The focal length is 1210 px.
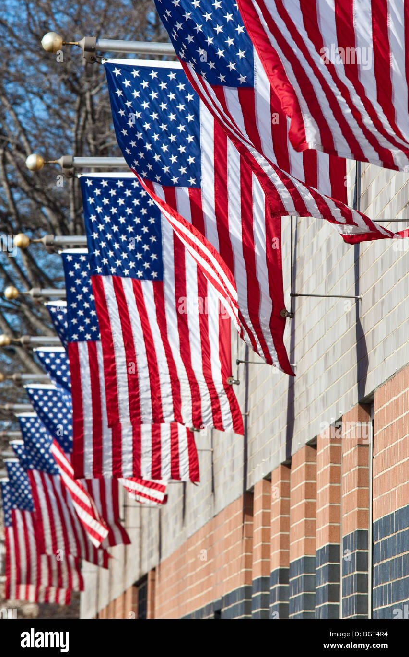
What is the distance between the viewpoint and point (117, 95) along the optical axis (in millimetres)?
11250

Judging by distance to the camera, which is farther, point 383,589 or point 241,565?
point 241,565

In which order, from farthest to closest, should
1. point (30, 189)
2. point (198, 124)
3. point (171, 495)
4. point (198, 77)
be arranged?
point (30, 189), point (171, 495), point (198, 124), point (198, 77)

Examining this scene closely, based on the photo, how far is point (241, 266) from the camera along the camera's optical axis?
1039 cm

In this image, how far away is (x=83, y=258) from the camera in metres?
16.0

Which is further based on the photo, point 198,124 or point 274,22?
point 198,124

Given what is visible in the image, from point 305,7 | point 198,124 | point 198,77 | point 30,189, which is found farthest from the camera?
point 30,189

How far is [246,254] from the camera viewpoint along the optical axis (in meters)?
10.5

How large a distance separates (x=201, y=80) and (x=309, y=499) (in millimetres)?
4848

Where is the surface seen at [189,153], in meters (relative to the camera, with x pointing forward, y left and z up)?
(11.34, 0.14, 1.65)

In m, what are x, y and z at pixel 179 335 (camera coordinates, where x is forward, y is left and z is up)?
(13.06, 0.27, -0.08)

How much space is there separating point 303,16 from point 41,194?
23.3 m

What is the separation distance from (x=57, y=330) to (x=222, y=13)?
9.38 m

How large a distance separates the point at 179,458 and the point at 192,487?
4231mm

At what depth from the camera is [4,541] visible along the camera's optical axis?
96.2 feet

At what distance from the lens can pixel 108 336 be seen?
44.5 ft

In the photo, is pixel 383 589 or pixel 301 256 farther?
pixel 301 256

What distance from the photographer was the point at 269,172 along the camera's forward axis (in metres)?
8.03

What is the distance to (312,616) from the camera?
1167 cm

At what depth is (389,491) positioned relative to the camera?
9313 millimetres

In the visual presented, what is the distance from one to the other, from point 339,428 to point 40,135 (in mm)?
20358

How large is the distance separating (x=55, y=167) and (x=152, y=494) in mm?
13752

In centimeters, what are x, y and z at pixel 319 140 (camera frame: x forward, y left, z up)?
(693, -66, 108)
